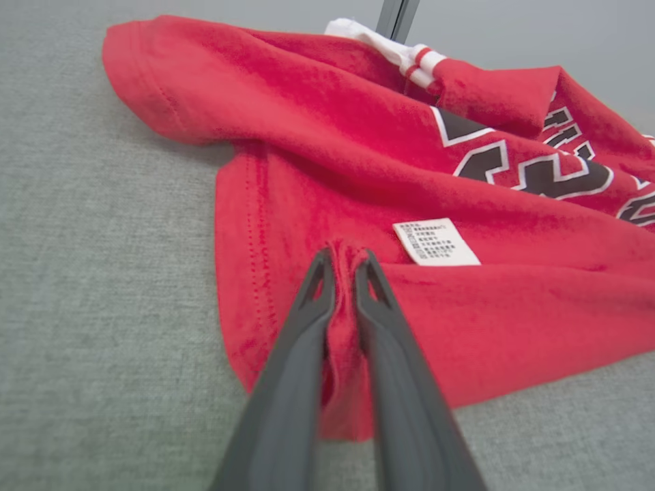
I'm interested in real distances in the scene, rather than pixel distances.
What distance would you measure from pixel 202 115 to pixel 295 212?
0.055 metres

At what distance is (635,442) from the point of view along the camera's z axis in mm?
114

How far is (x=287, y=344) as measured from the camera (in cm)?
7.3

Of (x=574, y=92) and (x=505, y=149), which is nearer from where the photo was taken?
(x=505, y=149)

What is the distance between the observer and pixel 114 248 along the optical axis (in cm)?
12.4

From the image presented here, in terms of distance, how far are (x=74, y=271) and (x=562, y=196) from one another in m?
0.219

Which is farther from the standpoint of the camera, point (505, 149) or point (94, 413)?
point (505, 149)

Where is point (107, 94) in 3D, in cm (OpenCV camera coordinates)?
(-11.5, -7.9, 17.8)

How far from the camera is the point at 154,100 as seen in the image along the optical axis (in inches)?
5.44

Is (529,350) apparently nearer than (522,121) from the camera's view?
Yes

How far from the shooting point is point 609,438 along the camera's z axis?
0.113 meters

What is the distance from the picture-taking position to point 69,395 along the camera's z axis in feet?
0.316

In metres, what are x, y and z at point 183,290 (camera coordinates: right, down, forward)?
(-0.049, 0.015, 0.118)

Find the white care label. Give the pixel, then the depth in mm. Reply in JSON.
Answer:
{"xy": [434, 243], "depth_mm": 137}

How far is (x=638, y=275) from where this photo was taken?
0.503 ft

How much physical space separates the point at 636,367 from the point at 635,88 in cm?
86.3

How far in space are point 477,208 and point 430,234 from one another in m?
0.026

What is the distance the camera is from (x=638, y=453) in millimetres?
112
